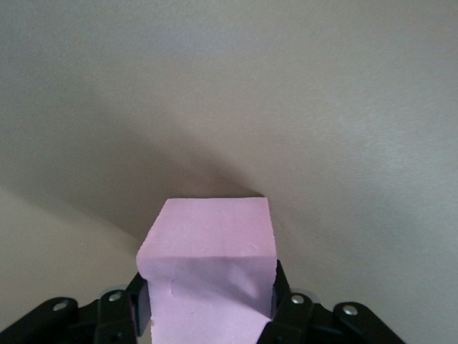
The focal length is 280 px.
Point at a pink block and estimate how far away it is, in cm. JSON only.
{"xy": [207, 254], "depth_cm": 12.4}
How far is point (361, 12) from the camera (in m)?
0.137
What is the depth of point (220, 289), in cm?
12.9
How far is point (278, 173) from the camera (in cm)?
16.8
